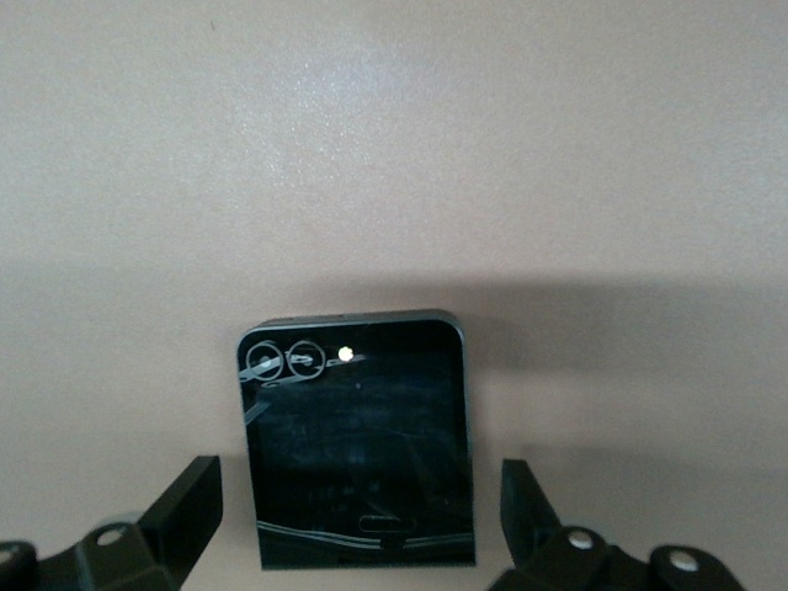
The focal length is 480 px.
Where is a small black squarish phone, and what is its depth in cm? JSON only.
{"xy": [353, 397], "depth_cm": 14.8}
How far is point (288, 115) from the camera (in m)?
0.155
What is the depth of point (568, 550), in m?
0.101
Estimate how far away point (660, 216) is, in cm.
15.0
